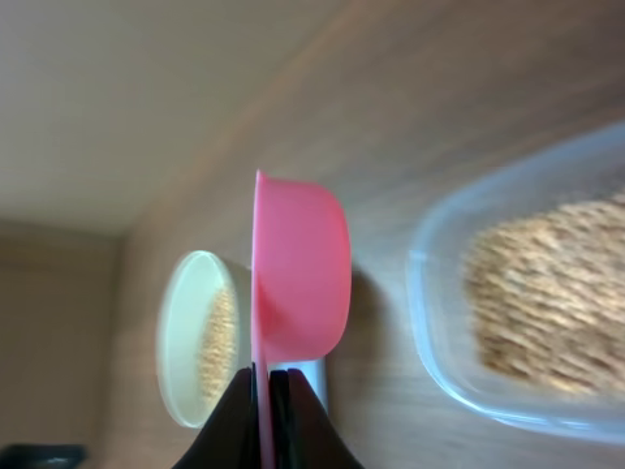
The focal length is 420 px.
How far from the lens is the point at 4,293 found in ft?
3.081

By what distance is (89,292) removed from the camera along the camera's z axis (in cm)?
105.3

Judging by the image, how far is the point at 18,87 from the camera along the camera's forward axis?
533 mm

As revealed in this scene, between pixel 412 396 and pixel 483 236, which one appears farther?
pixel 412 396

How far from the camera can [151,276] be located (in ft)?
2.760

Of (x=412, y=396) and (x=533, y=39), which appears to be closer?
(x=533, y=39)

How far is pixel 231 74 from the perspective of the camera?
556 millimetres

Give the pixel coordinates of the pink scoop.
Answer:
(302, 272)

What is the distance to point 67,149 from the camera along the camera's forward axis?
685 millimetres

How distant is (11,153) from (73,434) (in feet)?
2.226

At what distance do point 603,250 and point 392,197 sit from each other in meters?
0.174

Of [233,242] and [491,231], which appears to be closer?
[491,231]

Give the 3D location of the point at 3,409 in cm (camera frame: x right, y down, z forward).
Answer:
(-69.9, 39.7, 88.4)

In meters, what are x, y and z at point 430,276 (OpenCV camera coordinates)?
(0.067, 0.024, 0.250)

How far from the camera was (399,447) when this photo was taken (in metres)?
0.326

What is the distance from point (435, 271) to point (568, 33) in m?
0.173

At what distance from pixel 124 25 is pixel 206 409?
431 millimetres

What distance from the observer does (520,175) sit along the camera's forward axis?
0.211 meters
